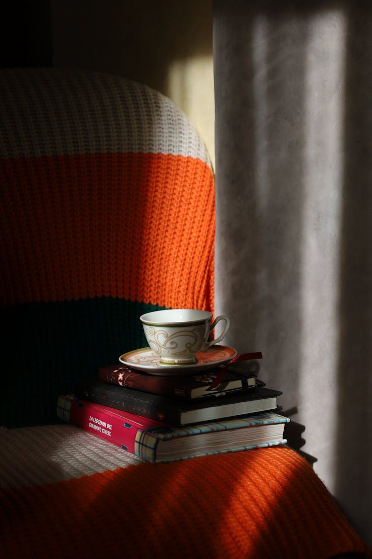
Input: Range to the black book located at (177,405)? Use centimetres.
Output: 102.3 centimetres
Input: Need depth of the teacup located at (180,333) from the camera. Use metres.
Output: 1.075 metres
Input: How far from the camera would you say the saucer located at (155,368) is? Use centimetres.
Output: 107.2 centimetres
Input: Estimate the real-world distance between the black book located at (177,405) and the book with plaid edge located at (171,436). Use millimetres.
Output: 42 millimetres
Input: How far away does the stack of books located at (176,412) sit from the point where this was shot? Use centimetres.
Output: 101.6 centimetres
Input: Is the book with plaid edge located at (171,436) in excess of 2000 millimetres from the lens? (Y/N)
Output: N
